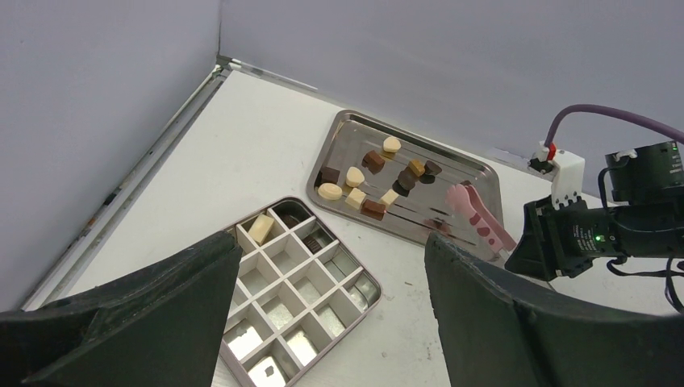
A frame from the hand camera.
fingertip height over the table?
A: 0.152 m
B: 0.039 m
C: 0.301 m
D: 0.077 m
C
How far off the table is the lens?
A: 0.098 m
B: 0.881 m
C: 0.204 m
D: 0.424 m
D
